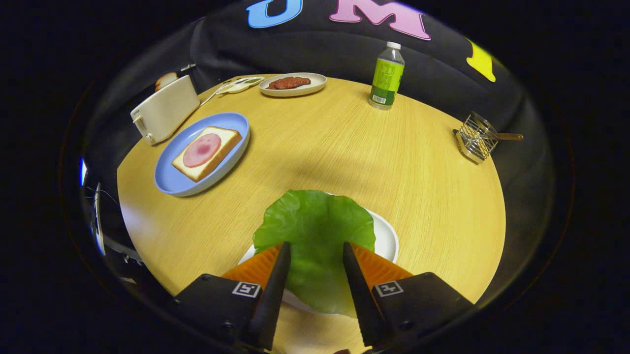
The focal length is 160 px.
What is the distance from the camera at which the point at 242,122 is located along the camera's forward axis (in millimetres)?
256

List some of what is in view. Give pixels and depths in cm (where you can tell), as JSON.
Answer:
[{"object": "flat green lettuce leaf", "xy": [315, 236], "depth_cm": 15.0}, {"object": "round wooden table", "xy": [344, 147], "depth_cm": 25.4}, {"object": "brown meat patty", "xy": [290, 82], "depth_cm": 38.6}, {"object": "wire rack", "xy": [476, 137]}, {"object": "green bottle", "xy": [387, 76], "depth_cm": 24.8}, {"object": "blue plate", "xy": [170, 179]}]

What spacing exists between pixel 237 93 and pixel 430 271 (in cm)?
71.2

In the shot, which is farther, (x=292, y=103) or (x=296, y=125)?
(x=292, y=103)

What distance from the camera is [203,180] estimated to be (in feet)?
0.589

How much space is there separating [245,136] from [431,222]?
12.20 inches

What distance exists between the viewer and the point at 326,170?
0.228m

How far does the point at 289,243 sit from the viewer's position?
14.4 cm

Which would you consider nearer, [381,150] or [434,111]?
[381,150]

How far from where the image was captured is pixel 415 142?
0.861ft

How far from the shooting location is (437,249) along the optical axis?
149mm

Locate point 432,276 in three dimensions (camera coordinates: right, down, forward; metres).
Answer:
(0.068, 0.064, 0.062)

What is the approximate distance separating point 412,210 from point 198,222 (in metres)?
0.296

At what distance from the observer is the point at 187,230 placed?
16.9 cm

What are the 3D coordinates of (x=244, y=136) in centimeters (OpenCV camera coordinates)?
(-11.9, -8.6, 22.8)

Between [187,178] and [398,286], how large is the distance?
30.7 centimetres

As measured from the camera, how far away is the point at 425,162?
0.758 ft

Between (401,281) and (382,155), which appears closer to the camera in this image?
(401,281)
